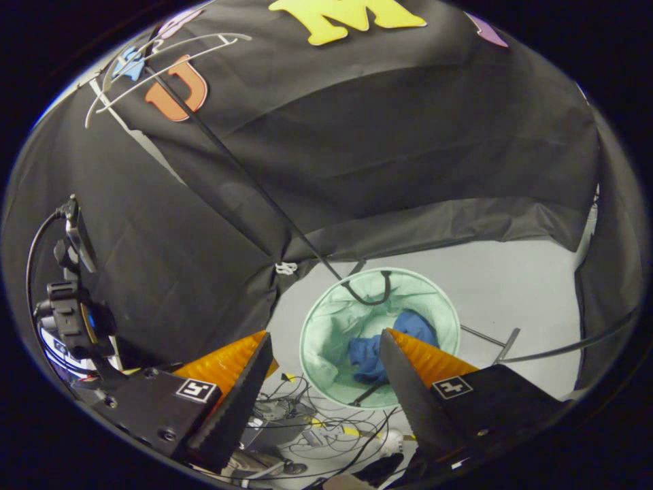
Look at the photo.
Work out how far pixel x=413, y=353 is from the camera's viewpoint. In inches, please.
Answer: About 4.2 inches
Work out how far pixel x=284, y=390 is from the camera's viewpoint. In inches, please.
Answer: About 22.7 inches
Work out how far pixel x=324, y=246 is from the camera's viewpoint. In inches, please.
Answer: About 40.1 inches
Work out how far pixel x=220, y=395 is from the camera's viewpoint. In inches, please.
Answer: About 2.5 inches
Work out how far pixel x=209, y=150 is from the camera's viewpoint. In inches, please.
Answer: About 23.4 inches
Work out how far pixel x=434, y=99 is from the camera's viewpoint. In inches, please.
Answer: About 16.2 inches
Roughly how far is pixel x=324, y=246 from pixel x=209, y=150 in the actual scene (inches)?
Answer: About 26.8 inches
Depth reading at pixel x=490, y=297 (inches)?
Answer: About 22.6 inches
